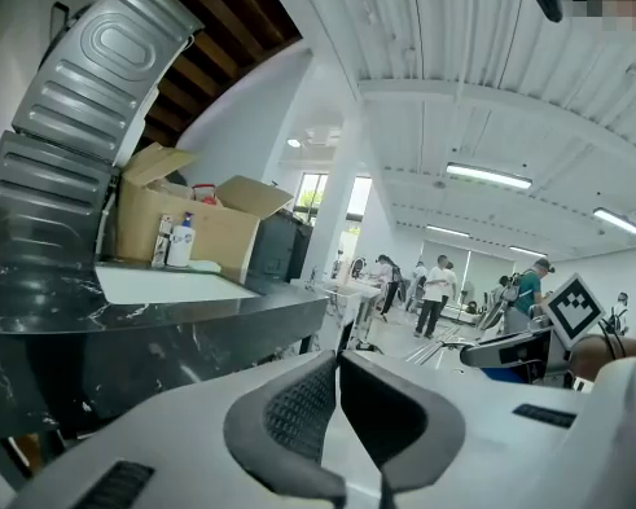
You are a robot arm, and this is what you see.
Q: Depth to the spot at pixel (x=292, y=267), please. (in centimetres) Round it. Spell it out.
A: two hundred fifteen centimetres
Q: Figure out the depth difference between the spot at pixel (x=354, y=242) and the closer spot at pixel (x=345, y=163)
(in centimetres) Round it. Spell it out.
A: two hundred thirty-two centimetres
Q: Please compare the spot at pixel (x=384, y=84) and the spot at pixel (x=261, y=293) and say which is nearer to the camera.
A: the spot at pixel (x=261, y=293)
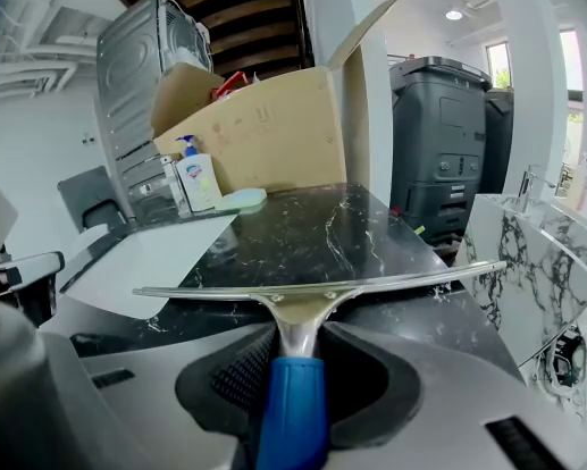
Q: Depth to the spot at pixel (x=256, y=335), please. (in centimetres) Round it. Spell it out.
A: nine centimetres
Q: Figure out the depth difference between the spot at pixel (x=409, y=105) and the closer spot at pixel (x=206, y=270)
(in centimetres) Round it. Spell it out.
A: forty centimetres
Q: Please compare the spot at pixel (x=372, y=185) and the spot at pixel (x=320, y=95) and say which is nearer to the camera.
A: the spot at pixel (x=320, y=95)
